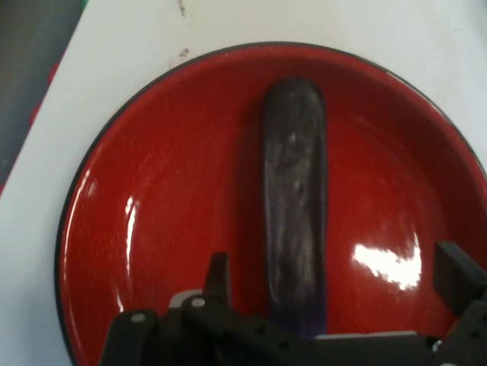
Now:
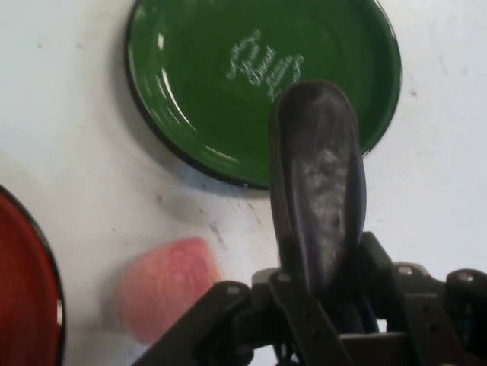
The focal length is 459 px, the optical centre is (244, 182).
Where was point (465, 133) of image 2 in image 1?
out of view
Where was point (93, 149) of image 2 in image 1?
[474, 48]
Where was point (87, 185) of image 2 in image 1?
[470, 88]
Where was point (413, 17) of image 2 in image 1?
out of view
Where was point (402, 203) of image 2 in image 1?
out of view
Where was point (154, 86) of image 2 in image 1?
out of view
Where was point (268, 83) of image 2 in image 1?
out of view
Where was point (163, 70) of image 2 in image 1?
out of view
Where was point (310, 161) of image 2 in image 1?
moved
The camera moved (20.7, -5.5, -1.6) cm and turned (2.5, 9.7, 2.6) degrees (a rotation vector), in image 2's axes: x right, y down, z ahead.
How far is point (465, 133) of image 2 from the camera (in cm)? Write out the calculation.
Same point in image 1: out of view, so can't triangulate
Estimated depth ≈ 41.0 cm
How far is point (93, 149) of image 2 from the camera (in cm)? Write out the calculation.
Same point in image 1: (474, 48)
Lens distortion: small
Without the rotation = (474, 48) rotated by (-2.5, -9.7, -2.6) degrees = (376, 70)
Parallax in x = 376 - 93 = 283 px
Pixels from centre = 376 - 244 = 132 px
Depth = (focal length × move right - pixels from centre × move ahead) / parallax = (459 × 20.7 - 132 × (-1.6)) / 283 = (9501.3 - (-211.2)) / 283 = 9712.5 / 283 = 34.3 cm
